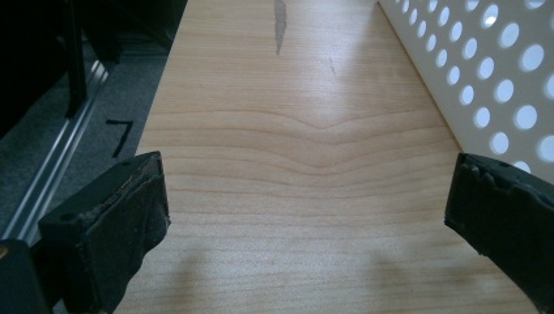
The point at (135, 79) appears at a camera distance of 112.9 cm.
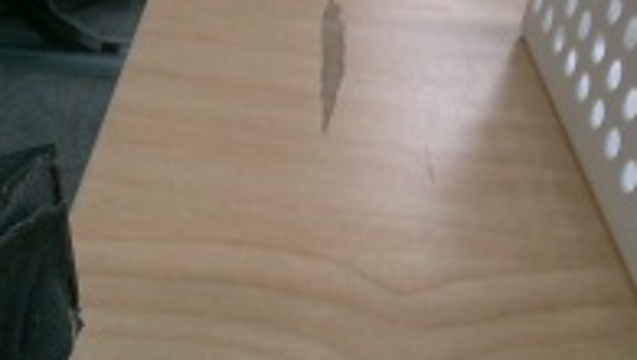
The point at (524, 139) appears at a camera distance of 24.9 cm.
